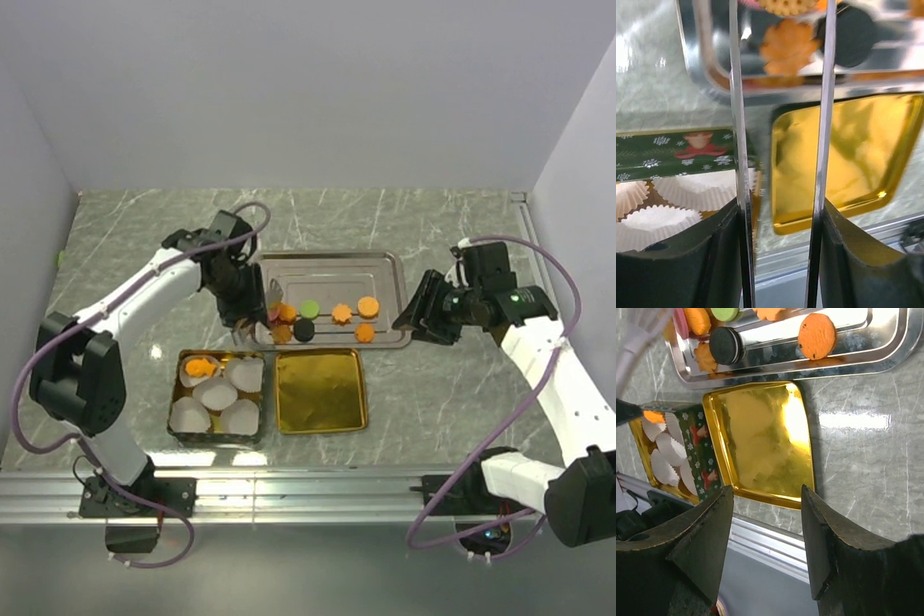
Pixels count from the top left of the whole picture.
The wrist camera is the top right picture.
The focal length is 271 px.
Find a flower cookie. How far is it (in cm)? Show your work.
Pixel: (787, 48)
Edges: (784, 77), (795, 21)
Apparent span = √((795 - 784)² + (77 - 21)²) = 57 px
Actual span ≈ 4.2 cm
Depth = focal length · actual span / apparent span = 271 · 4.2 / 57 = 20.0 cm
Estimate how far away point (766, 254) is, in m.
0.383
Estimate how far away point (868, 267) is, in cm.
4.2
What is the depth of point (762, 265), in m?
0.396
